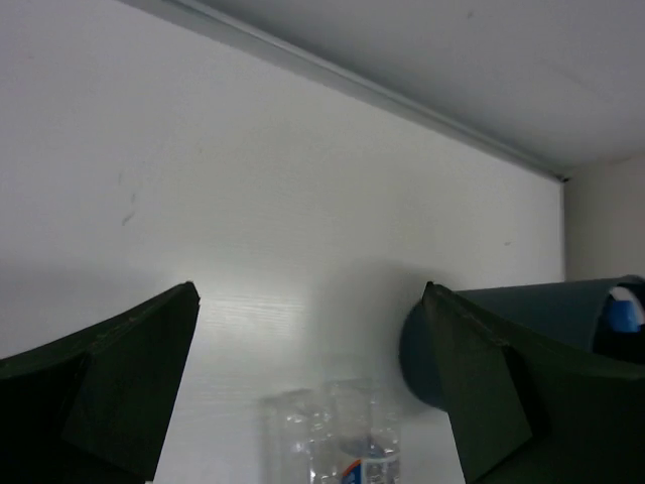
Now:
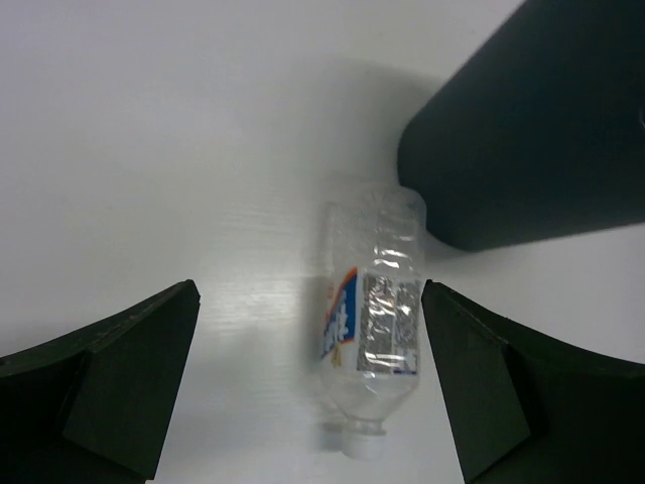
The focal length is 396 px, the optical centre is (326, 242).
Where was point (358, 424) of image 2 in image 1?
out of view
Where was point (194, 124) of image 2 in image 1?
[273, 325]
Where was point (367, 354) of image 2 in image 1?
out of view
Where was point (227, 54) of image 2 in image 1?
[300, 263]
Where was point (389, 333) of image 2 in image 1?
out of view
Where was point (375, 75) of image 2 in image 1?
[398, 269]
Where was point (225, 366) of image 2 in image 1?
out of view
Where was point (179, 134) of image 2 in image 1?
[263, 334]
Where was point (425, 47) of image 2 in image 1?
[434, 241]
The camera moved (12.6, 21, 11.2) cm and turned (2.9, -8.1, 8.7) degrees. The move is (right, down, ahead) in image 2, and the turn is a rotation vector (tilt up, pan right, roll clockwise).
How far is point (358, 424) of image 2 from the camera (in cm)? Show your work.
Same point in image 1: out of view, so can't triangulate
Depth by eye ≈ 27.4 cm
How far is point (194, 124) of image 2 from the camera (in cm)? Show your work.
Same point in image 1: (273, 325)
Lens distortion: small
With the camera's turn undone = (273, 325) rotated by (-2.9, 8.1, -8.7) degrees = (344, 348)
Shift in y = 348 − 124 = 224 px
Pixels from centre = 348 − 242 = 106 px
Depth = (focal length × move down − pixels from centre × move ahead) ÷ shift = (396 × 21 − 106 × 11.2) ÷ 224 = (8316 − 1187.2) ÷ 224 = 7128.8 ÷ 224 = 31.8 cm
